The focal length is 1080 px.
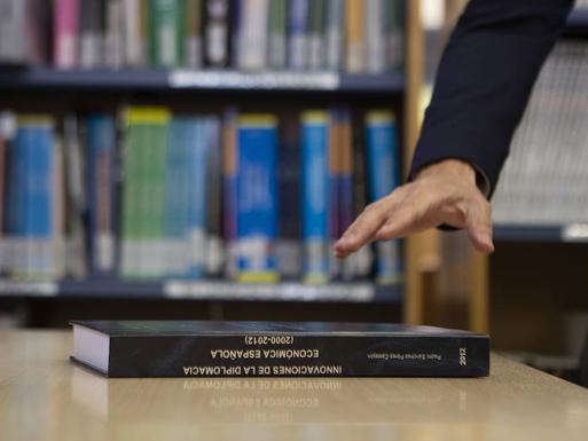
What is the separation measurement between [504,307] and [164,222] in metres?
0.78

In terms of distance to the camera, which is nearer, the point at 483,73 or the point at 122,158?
the point at 483,73

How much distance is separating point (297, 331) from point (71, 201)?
147 centimetres

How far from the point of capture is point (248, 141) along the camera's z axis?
2139 millimetres

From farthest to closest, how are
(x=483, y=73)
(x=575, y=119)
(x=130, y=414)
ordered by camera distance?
(x=575, y=119)
(x=483, y=73)
(x=130, y=414)

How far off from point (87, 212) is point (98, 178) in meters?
0.07

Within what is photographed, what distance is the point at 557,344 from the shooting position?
2336 millimetres

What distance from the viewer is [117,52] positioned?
210cm

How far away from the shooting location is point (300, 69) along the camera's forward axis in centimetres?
208

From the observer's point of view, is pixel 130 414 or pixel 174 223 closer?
pixel 130 414

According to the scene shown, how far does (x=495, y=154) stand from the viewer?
1.10 metres

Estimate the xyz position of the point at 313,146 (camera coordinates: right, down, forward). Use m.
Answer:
(0.04, -0.15, 2.13)

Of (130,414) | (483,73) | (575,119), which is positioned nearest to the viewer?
(130,414)

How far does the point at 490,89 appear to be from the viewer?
3.75 feet

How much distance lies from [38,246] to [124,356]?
1460mm

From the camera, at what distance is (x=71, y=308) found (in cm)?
239

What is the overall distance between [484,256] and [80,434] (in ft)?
4.88

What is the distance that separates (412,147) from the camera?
205 cm

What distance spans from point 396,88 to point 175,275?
1.84 feet

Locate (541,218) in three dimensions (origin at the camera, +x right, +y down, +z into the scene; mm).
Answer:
(456, -4, 1987)

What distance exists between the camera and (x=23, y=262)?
2.09 meters

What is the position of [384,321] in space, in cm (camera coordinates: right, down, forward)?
(20, 22, 235)

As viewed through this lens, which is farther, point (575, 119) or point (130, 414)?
point (575, 119)
